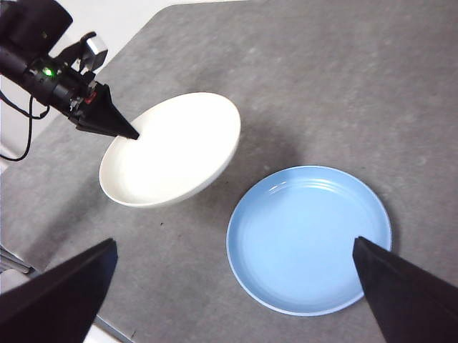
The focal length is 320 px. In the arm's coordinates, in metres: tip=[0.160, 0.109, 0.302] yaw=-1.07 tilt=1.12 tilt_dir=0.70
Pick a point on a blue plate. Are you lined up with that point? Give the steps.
Blue plate: at (309, 239)
Where the gripper would land if lowered vertically: below the image
Error right in the image ≈ -0.005 m
Error up in the image ≈ 0.144 m
Image right, in the arm's axes = (cos(yaw), sin(yaw)) = (cos(-1.07), sin(-1.07)) = (0.480, -0.877)
Image up, in the arm's axes = (-sin(yaw), cos(yaw)) = (0.877, 0.480)
Move = error right · image right + error up · image up = -0.005 · (0.480, -0.877) + 0.144 · (0.877, 0.480) = (0.124, 0.074) m
New position = tip + move = (0.160, 0.109) + (0.124, 0.074) = (0.284, 0.183) m
Length of the move = √(0.124² + 0.074²) = 0.144 m
Lined up (within 0.02 m)? 0.144 ≥ 0.02, so no
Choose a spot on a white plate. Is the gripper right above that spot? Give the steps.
White plate: at (172, 149)
Where the gripper would land if lowered vertically: below the image
Error right in the image ≈ -0.159 m
Error up in the image ≈ 0.256 m
Image right, in the arm's axes = (cos(yaw), sin(yaw)) = (cos(-1.07), sin(-1.07)) = (0.480, -0.877)
Image up, in the arm's axes = (-sin(yaw), cos(yaw)) = (0.877, 0.480)
Move = error right · image right + error up · image up = -0.159 · (0.480, -0.877) + 0.256 · (0.877, 0.480) = (0.148, 0.262) m
New position = tip + move = (0.160, 0.109) + (0.148, 0.262) = (0.308, 0.371) m
Length of the move = √(0.148² + 0.262²) = 0.301 m
Lined up (within 0.02 m)? 0.301 ≥ 0.02, so no
